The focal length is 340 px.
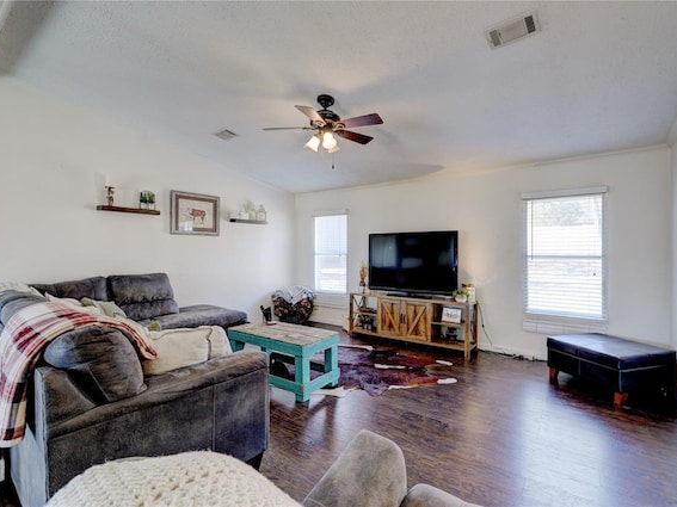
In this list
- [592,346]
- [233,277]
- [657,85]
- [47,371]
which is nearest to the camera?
[47,371]

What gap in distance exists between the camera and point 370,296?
4.93 metres

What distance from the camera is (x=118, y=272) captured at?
433cm

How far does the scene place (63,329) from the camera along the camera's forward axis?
1473mm

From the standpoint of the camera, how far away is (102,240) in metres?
4.20

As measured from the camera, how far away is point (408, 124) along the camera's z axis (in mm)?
3426

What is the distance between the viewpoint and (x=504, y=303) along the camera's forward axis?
4226 mm

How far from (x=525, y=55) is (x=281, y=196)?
455 cm

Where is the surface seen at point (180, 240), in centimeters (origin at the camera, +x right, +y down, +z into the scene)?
(-224, -19, 491)

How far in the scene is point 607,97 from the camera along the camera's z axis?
2.62m

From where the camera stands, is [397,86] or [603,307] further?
[603,307]

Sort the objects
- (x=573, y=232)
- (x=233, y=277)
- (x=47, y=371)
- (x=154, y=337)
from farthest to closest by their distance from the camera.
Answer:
(x=233, y=277)
(x=573, y=232)
(x=154, y=337)
(x=47, y=371)

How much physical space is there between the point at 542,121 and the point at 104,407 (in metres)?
3.78

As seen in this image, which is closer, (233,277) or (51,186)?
(51,186)

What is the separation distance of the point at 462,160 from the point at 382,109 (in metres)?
1.46

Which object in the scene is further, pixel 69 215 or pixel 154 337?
pixel 69 215

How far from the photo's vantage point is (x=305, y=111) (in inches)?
103

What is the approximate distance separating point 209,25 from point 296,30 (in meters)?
0.64

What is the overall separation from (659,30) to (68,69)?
4.70m

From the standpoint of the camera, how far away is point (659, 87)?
2.45 metres

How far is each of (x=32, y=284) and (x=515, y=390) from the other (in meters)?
4.95

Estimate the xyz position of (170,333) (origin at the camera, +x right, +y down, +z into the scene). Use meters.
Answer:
(-0.92, 0.44, 1.90)

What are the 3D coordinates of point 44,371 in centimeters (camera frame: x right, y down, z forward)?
(-115, 47, 138)
